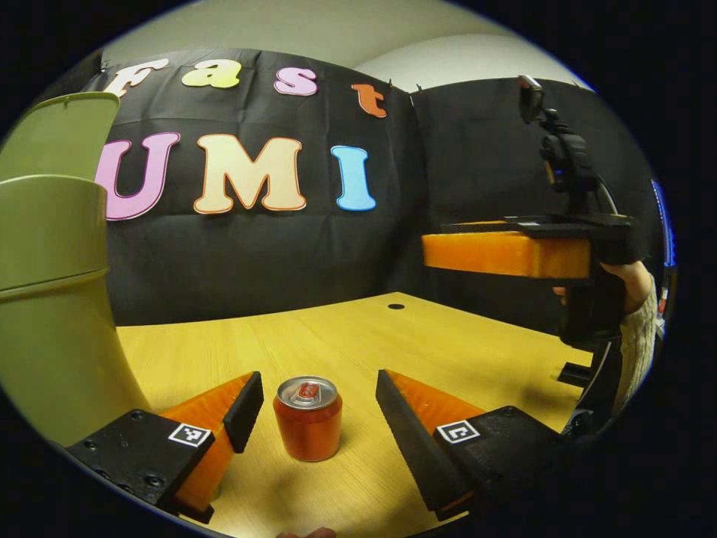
The red pop can located at (308, 418) is at a depth of 0.129 metres.
Given the spot at (442, 338) and the wooden desktop located at (438, 351), the farther one from the lens is the spot at (442, 338).
Between the spot at (408, 100) and the spot at (342, 424), the nearer to the camera turns out to be the spot at (342, 424).
The distance between the lens and the spot at (240, 406) is 0.089 metres.
